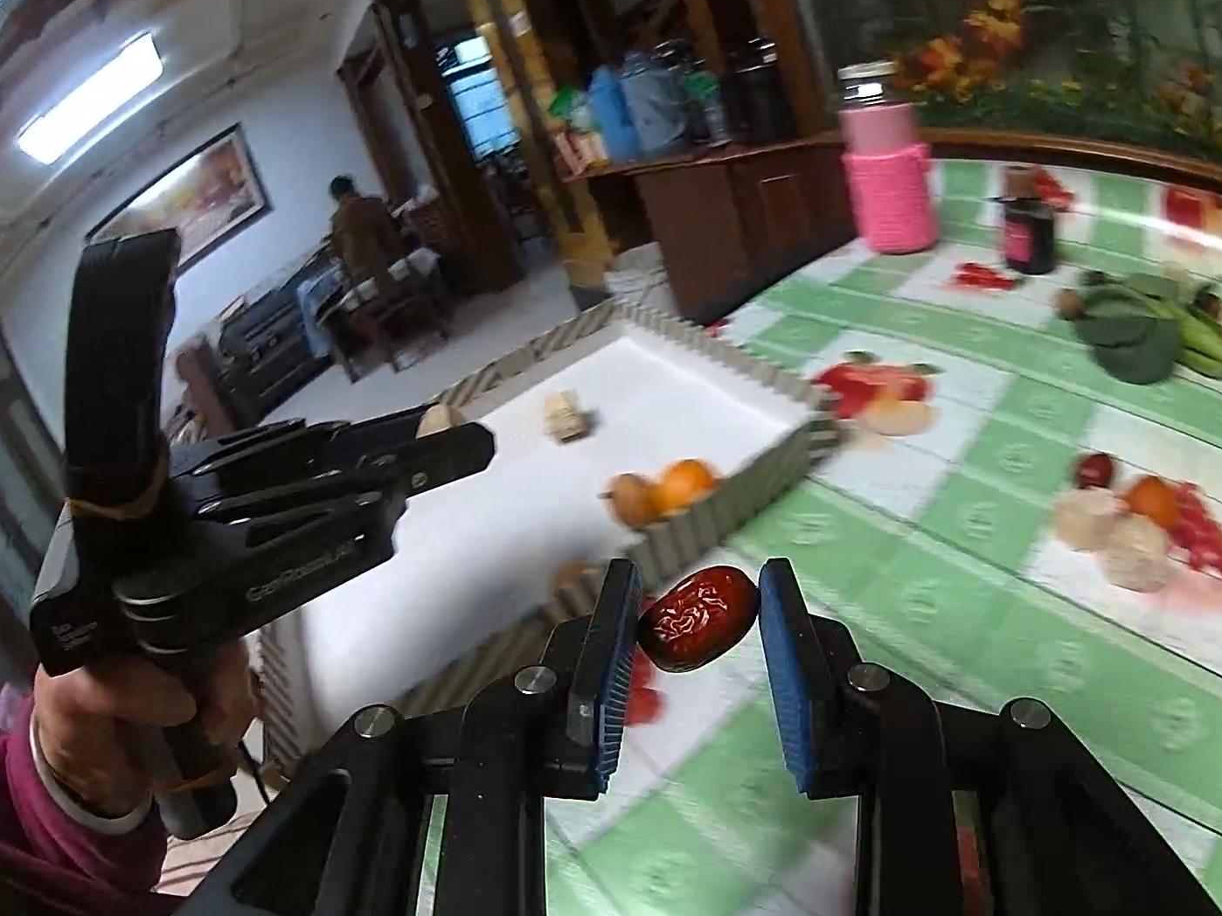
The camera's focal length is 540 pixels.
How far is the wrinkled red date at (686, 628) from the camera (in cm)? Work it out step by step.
Physical size ≈ 2.8 cm
Edges: (650, 658), (749, 579)
Size in pixels = √((749 − 650)² + (658 − 579)²) = 127 px
Depth = focal length × physical size ÷ size in pixels = 540 × 2.8 ÷ 127 = 11.9 cm
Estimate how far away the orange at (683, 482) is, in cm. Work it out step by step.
Physical size ≈ 3.1 cm
Edges: (655, 502), (709, 466)
Size in pixels = √((709 − 655)² + (502 − 466)²) = 65 px
Depth = focal length × physical size ÷ size in pixels = 540 × 3.1 ÷ 65 = 25.8 cm
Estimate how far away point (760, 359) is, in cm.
31.1
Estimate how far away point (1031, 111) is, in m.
0.886
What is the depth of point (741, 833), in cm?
14.9
